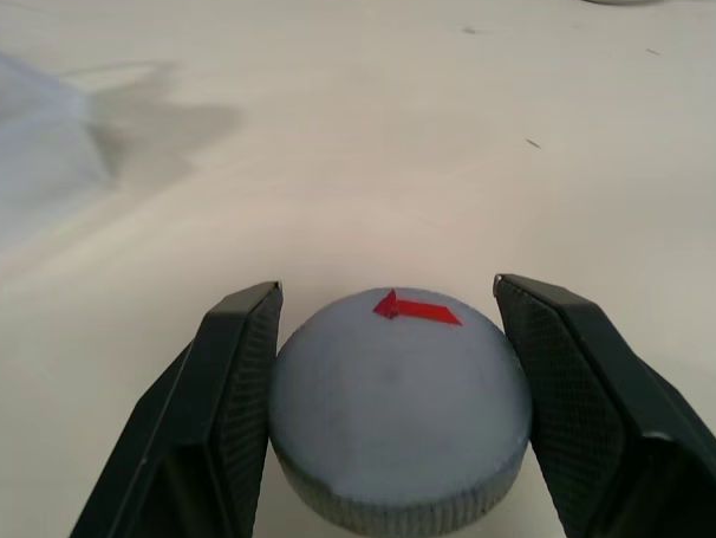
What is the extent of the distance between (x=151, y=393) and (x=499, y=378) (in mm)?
55

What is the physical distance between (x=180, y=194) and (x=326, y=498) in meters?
0.168

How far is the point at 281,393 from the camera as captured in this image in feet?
0.265

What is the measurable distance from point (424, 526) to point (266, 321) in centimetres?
4.1

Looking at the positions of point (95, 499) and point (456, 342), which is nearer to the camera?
point (95, 499)

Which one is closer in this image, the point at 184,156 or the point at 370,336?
the point at 370,336

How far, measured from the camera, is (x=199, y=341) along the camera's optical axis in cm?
6.9

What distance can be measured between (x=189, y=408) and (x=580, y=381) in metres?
0.054

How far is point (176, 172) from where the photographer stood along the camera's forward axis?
0.704 ft

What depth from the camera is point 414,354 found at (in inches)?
3.15

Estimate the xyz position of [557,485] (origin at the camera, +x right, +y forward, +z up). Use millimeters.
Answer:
(31, 72, -34)

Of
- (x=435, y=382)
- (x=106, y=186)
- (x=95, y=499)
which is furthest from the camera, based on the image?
(x=106, y=186)

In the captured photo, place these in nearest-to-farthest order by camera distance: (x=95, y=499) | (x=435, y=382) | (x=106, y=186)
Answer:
(x=95, y=499)
(x=435, y=382)
(x=106, y=186)

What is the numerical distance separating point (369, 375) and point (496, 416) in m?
0.021

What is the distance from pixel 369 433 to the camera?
0.071 m

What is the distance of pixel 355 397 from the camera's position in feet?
0.245

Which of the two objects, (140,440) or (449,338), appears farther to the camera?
(449,338)

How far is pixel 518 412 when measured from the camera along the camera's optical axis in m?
0.077

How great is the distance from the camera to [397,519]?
6.5cm

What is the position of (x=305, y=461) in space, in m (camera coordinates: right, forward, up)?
(-0.008, 0.071, -0.029)

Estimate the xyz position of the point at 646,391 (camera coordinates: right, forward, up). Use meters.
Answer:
(0.038, 0.061, -0.016)

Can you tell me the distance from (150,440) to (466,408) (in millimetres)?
46

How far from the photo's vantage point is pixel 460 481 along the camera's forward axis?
6.6 cm
